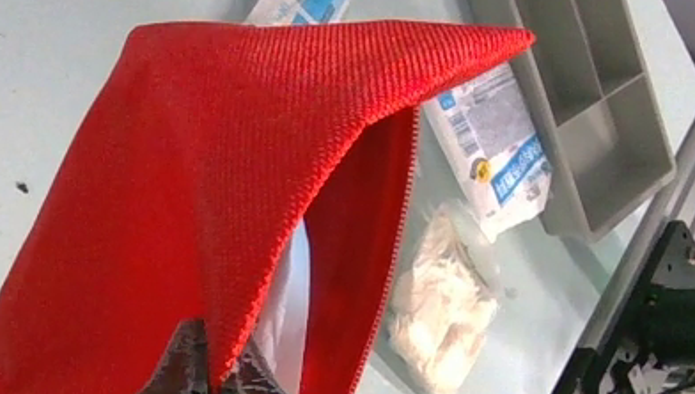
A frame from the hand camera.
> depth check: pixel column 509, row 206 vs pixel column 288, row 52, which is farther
Pixel column 509, row 206.
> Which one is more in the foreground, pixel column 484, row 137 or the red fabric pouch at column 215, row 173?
The red fabric pouch at column 215, row 173.
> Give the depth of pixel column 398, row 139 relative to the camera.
Approx. 7.4 in.
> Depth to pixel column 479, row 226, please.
Approx. 20.0 in.
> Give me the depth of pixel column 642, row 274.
Approx. 25.9 in.
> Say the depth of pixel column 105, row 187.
Approx. 6.3 in.
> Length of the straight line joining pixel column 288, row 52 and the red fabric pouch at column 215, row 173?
Approx. 1.3 in.
